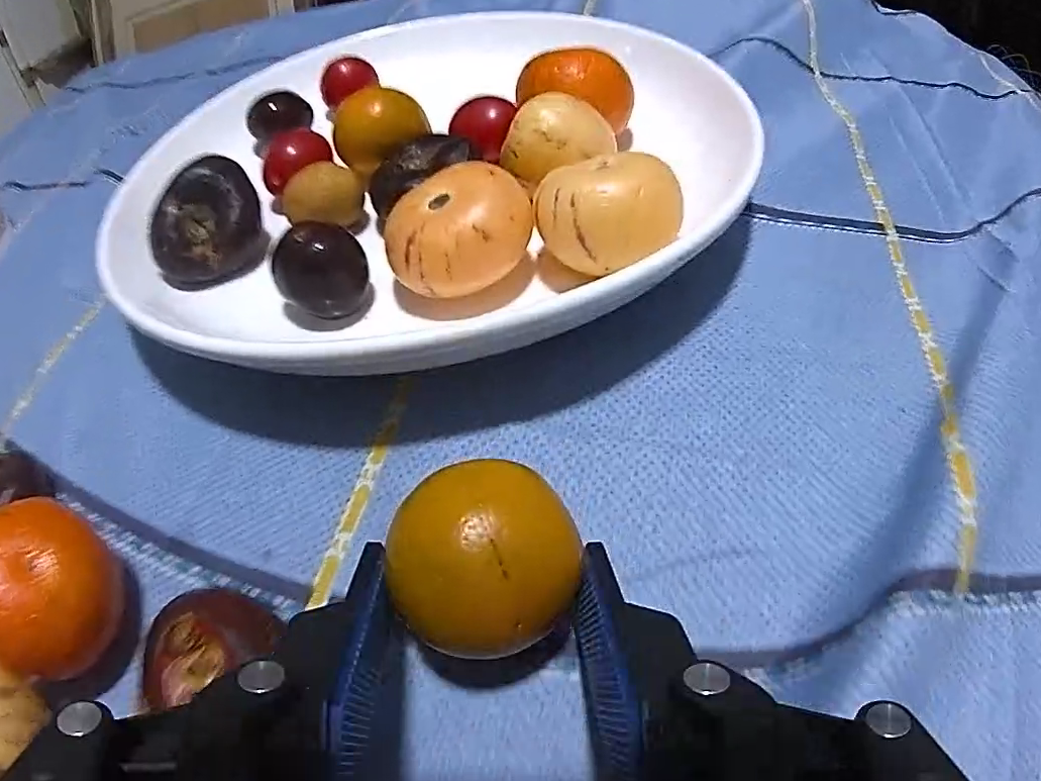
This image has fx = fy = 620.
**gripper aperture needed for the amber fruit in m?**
0.035 metres

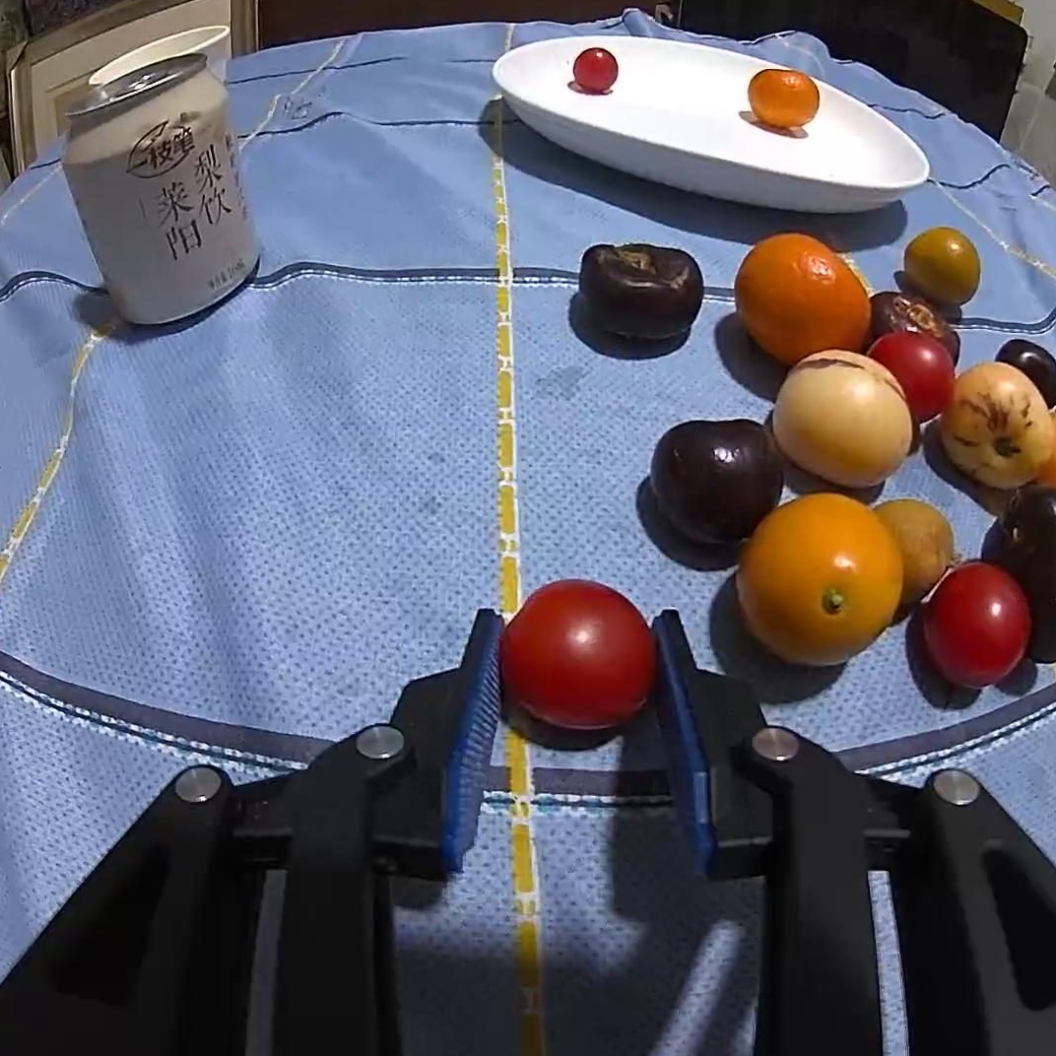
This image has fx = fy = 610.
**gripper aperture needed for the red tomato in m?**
0.029 metres

